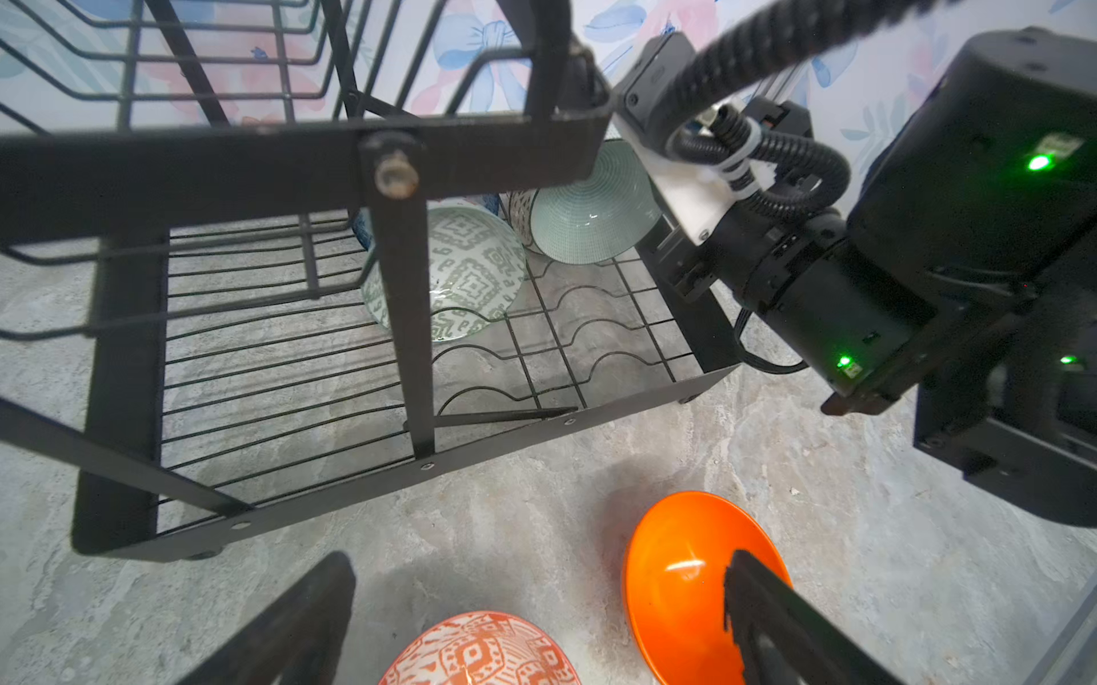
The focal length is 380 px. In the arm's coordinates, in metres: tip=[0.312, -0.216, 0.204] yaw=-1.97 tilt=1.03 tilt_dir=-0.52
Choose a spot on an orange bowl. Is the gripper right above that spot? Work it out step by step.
Orange bowl: at (691, 531)
Where the gripper would land: (479, 592)
Offset right in the picture ≈ 0.139 m
Offset up in the picture ≈ 0.033 m
Picture right, in the arm's axes = (cos(yaw), sin(yaw)) = (cos(-1.97), sin(-1.97)) = (-0.389, -0.921)
Picture up, in the arm's axes = (-sin(yaw), cos(yaw)) = (0.921, -0.389)
Move = offset right · picture right + offset up · picture up = 0.139 · (-0.389, -0.921) + 0.033 · (0.921, -0.389) = (-0.024, -0.141) m
New position = tip + move = (0.312, -0.216) + (-0.024, -0.141) = (0.288, -0.357) m
Distance to move = √((-0.024)² + (-0.141)²) = 0.143 m
Lined up (within 0.02 m)? 0.143 ≥ 0.02, so no
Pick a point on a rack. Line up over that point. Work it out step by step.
Rack: at (268, 410)
Where the gripper would land: (479, 592)
Offset right in the picture ≈ -0.160 m
Offset up in the picture ≈ 0.107 m
Picture right, in the arm's axes = (cos(yaw), sin(yaw)) = (cos(-1.97), sin(-1.97)) = (-0.389, -0.921)
Picture up, in the arm's axes = (-sin(yaw), cos(yaw)) = (0.921, -0.389)
Move = offset right · picture right + offset up · picture up = -0.160 · (-0.389, -0.921) + 0.107 · (0.921, -0.389) = (0.161, 0.106) m
New position = tip + move = (0.312, -0.216) + (0.161, 0.106) = (0.473, -0.110) m
Distance to move = √(0.161² + 0.106²) = 0.193 m
Lined up before moving (within 0.02 m)? 0.193 ≥ 0.02, so no
